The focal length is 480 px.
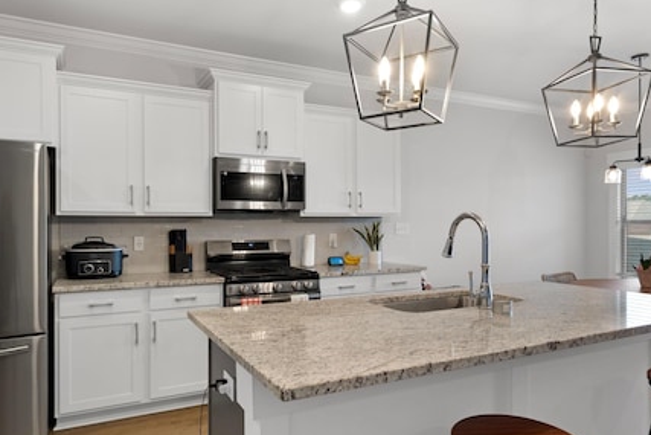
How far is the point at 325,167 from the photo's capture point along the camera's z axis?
4.21m

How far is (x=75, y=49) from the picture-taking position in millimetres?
3634

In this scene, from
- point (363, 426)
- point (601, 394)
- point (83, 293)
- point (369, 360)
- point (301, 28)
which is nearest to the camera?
point (369, 360)

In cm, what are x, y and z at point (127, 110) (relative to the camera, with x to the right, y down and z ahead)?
(-141, -75, 343)

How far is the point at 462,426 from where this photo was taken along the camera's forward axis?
147 centimetres

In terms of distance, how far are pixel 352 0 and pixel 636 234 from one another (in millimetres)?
4731

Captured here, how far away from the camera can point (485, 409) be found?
1765 millimetres

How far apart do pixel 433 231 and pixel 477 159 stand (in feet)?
3.38

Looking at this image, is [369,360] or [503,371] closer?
[369,360]

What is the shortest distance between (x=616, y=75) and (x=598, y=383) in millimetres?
3894

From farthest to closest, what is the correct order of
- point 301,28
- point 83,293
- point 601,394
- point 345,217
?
point 345,217 > point 301,28 > point 83,293 > point 601,394

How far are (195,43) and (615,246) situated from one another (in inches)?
210

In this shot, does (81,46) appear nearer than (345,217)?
Yes

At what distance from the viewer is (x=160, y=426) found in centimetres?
305

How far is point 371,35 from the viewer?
12.5 ft

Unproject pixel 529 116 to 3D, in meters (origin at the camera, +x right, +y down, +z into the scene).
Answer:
(2.45, -1.20, 5.89)

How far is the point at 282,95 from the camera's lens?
155 inches

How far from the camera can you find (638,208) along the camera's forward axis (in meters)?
5.85

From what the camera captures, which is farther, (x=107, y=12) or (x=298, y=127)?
(x=298, y=127)

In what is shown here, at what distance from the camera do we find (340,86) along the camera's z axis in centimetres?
472

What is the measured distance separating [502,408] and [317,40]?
9.91 ft

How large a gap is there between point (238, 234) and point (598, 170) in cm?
474

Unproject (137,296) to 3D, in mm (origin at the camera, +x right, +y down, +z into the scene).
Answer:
(-1250, 531, 3158)
